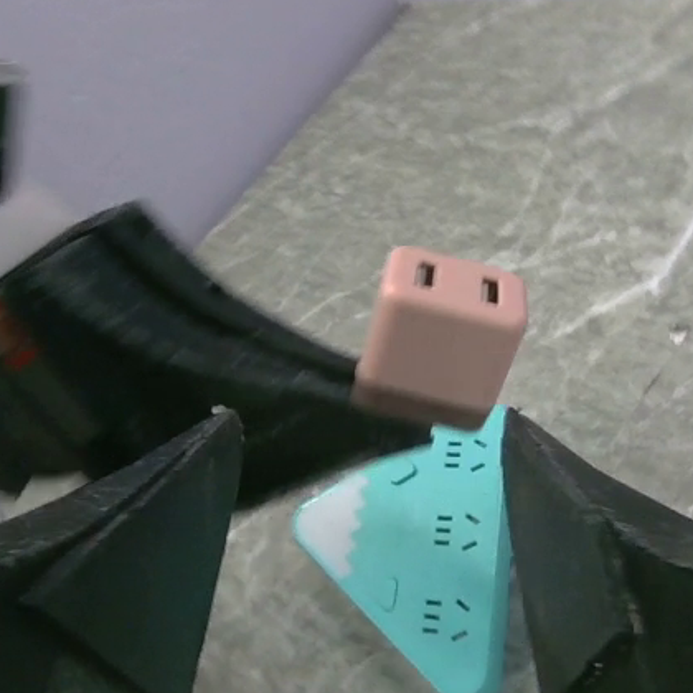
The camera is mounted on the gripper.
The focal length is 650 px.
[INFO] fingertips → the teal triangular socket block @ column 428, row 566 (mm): 196
